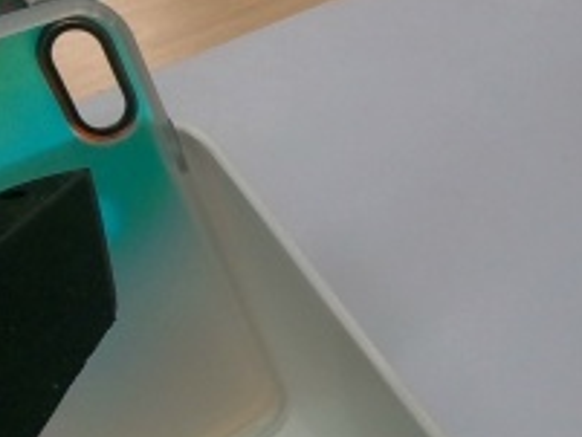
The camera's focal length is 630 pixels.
depth at the spot at (227,371) ... 215 millimeters
can see the white bin ... yes
measured distance the spot at (192,296) to the spot at (53,290) ... 121 millimeters
phone case position in the image ... (166,340)
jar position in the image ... jar not visible
